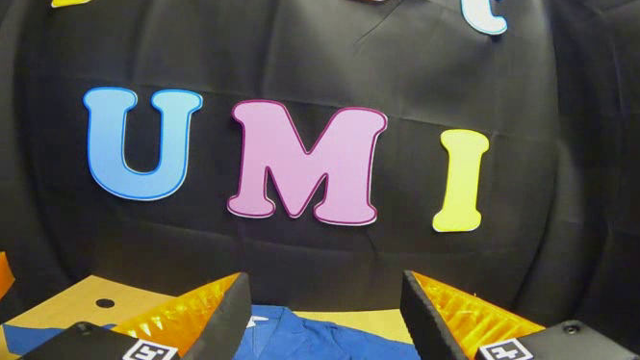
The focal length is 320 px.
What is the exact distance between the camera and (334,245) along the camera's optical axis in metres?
0.760

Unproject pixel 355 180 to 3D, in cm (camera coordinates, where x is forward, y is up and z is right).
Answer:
(72.6, -0.2, 8.4)

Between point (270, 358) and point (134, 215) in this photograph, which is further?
point (134, 215)

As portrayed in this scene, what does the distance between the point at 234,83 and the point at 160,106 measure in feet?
0.658

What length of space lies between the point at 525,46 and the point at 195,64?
1053 millimetres

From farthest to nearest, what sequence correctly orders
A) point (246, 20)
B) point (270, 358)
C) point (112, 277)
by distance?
1. point (112, 277)
2. point (246, 20)
3. point (270, 358)

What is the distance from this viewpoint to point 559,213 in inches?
31.50

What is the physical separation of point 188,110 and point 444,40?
727mm

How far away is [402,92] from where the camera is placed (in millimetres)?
733

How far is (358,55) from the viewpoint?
71.0 cm

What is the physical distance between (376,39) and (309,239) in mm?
604

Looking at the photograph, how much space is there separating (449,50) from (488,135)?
299 millimetres

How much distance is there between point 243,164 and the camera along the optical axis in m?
0.703

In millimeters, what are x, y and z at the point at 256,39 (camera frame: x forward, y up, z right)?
(676, 388, -160)

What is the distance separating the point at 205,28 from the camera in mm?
661

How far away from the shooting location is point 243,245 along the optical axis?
2.442 feet

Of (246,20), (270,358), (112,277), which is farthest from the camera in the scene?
(112,277)

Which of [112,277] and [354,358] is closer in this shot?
[354,358]

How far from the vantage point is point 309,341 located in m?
0.643

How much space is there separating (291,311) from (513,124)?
0.890 meters

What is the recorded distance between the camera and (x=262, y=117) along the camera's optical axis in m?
0.693

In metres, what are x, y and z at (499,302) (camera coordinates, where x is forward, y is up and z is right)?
(0.869, -0.510, 0.614)
